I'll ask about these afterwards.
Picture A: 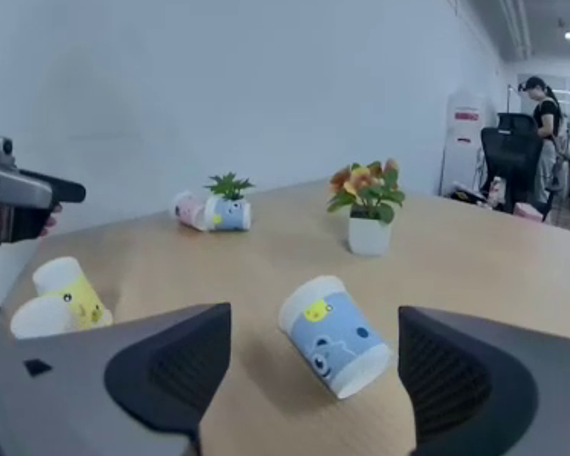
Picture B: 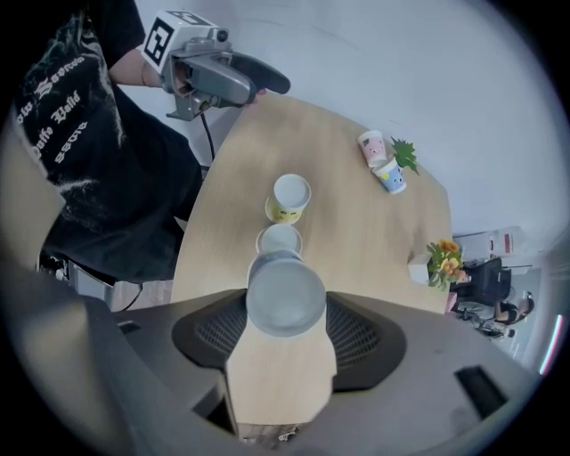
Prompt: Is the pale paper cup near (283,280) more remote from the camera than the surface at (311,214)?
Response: No

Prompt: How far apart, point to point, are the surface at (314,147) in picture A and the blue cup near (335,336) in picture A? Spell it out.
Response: Seventy-nine centimetres

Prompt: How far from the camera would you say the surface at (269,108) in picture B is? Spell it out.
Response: Thirty-two centimetres

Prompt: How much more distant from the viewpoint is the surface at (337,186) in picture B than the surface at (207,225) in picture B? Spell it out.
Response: Six centimetres

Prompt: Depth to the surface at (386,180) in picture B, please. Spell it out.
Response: Twenty-nine centimetres

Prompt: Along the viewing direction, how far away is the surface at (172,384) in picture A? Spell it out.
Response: Six centimetres

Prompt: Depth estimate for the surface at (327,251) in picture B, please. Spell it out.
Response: Twenty-seven centimetres

